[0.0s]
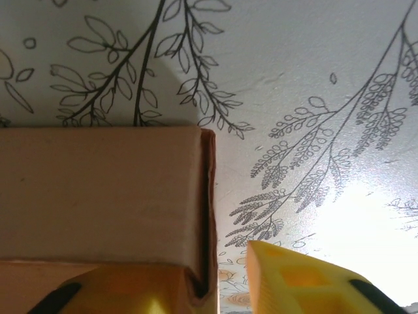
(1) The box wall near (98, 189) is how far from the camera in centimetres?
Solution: Roughly 6.5 centimetres from the viewpoint.
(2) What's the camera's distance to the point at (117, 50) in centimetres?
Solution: 5.5 centimetres, roughly.
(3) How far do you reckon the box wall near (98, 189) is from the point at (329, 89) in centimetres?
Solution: About 6.3 centimetres.
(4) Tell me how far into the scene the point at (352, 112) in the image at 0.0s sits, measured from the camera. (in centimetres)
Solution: The point at (352, 112) in the image at 0.0s sits about 6.5 centimetres away.
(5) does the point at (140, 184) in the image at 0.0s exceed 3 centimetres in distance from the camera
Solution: Yes.
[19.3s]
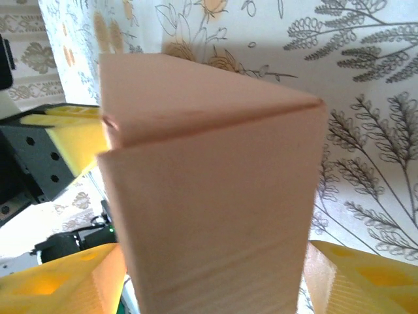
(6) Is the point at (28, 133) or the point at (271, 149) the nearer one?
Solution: Should be the point at (271, 149).
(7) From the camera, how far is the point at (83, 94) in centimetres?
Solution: That's 40.7 centimetres.
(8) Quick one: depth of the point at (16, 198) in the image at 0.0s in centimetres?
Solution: About 6.5 centimetres from the camera.
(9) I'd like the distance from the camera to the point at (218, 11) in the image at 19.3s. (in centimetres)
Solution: The depth is 11.8 centimetres.
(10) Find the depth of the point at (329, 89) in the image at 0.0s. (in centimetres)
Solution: That's 6.1 centimetres.
